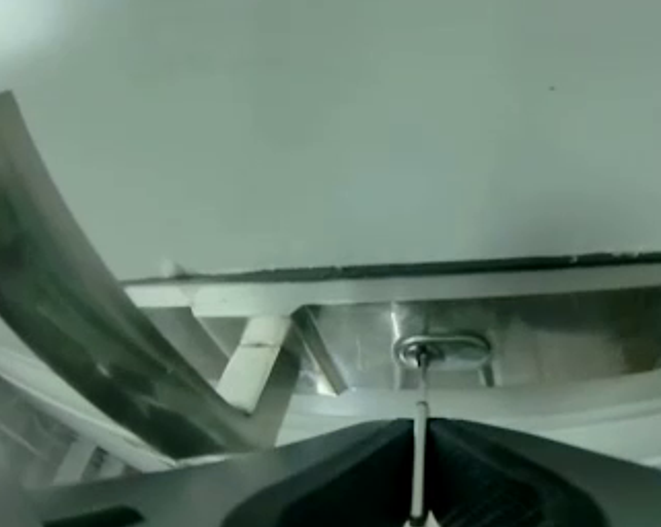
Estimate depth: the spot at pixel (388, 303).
about 10.9 centimeters
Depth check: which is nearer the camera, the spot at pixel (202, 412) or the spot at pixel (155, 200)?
the spot at pixel (202, 412)
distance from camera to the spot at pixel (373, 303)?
about 11.1 centimeters
